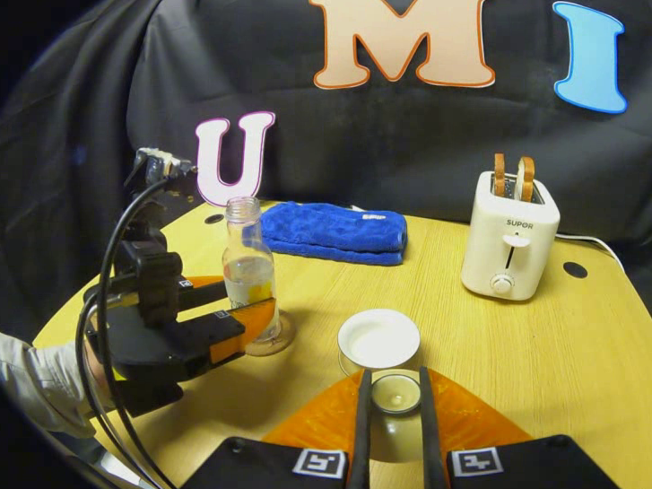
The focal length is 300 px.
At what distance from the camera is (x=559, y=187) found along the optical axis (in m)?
0.44

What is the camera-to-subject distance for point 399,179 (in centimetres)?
66.4

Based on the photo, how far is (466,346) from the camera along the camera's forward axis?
315 millimetres

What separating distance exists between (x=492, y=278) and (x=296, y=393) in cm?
32.0

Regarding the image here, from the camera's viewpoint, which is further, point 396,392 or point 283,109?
point 283,109

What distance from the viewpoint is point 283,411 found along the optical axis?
0.27 meters

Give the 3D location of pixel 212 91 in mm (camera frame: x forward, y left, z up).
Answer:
(739, 393, 532)

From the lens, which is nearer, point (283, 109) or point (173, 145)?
point (283, 109)

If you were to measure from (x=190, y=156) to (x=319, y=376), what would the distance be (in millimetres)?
925

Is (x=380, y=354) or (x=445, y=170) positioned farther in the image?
(x=445, y=170)

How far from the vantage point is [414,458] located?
89 millimetres

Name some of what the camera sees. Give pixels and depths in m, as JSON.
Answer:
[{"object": "teacup lid", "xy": [395, 390], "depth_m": 0.123}]

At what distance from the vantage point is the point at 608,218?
0.39m

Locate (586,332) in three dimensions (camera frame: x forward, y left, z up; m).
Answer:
(0.270, -0.366, -0.147)

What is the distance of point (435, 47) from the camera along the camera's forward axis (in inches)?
17.22

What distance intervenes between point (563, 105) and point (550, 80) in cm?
6.6

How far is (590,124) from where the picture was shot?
33.8 cm

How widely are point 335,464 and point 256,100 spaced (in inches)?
34.68
